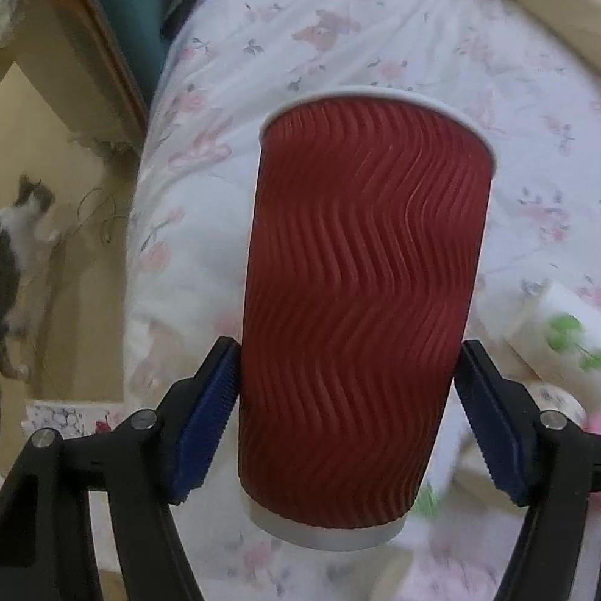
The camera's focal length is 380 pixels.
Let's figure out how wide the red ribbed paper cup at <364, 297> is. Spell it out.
Six centimetres.

